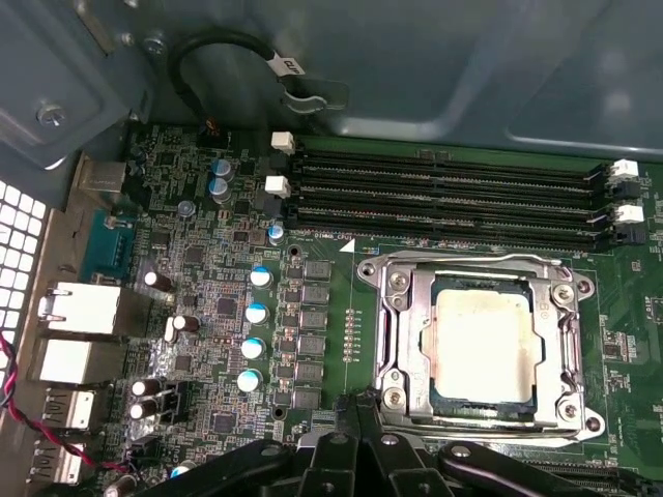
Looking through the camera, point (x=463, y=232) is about 18.1 cm away.
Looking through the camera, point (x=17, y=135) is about 11.7 cm away.
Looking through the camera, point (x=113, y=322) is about 14.3 cm away.
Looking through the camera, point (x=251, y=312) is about 16.4 cm away.
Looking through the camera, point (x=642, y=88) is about 14.9 cm away.
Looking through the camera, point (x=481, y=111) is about 17.0 cm away.
